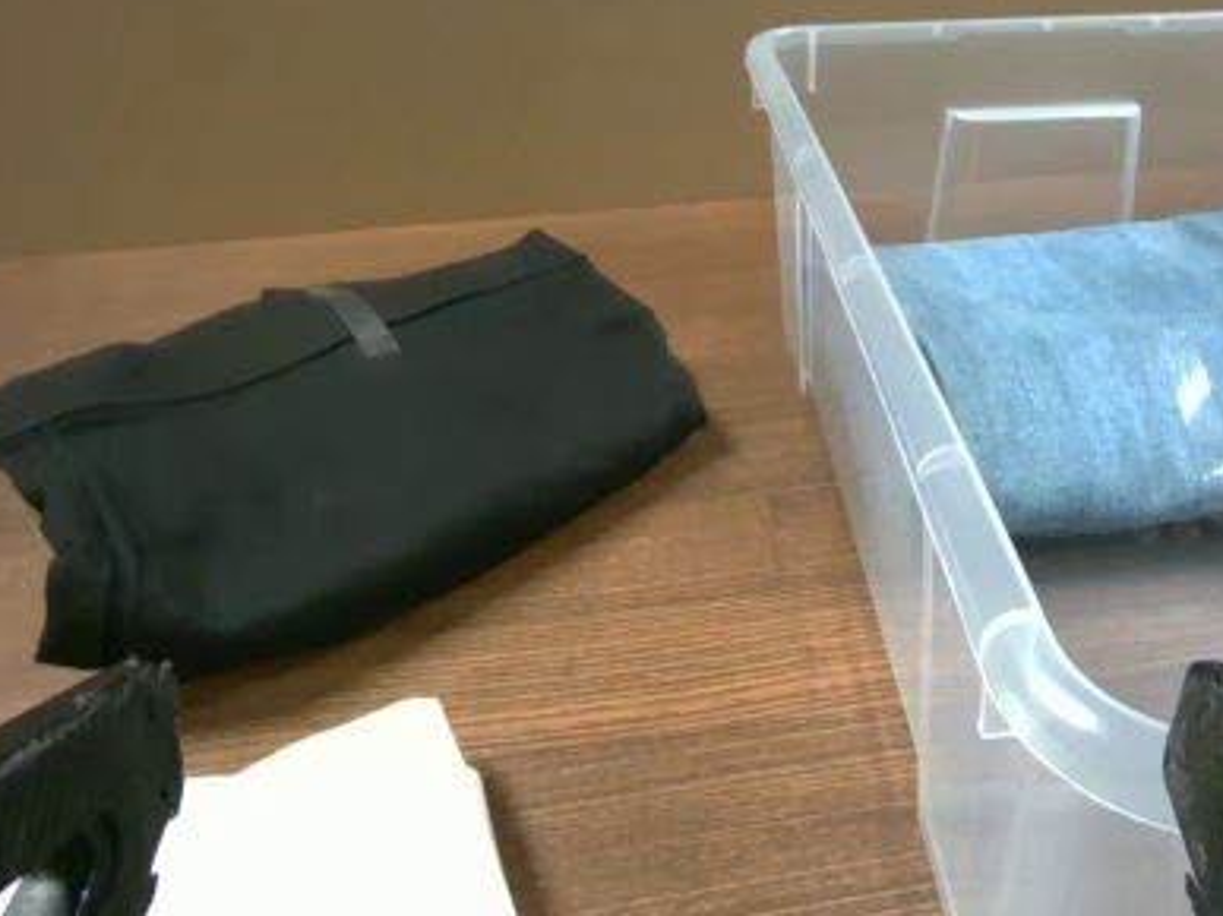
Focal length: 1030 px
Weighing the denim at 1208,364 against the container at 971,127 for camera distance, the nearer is the denim.
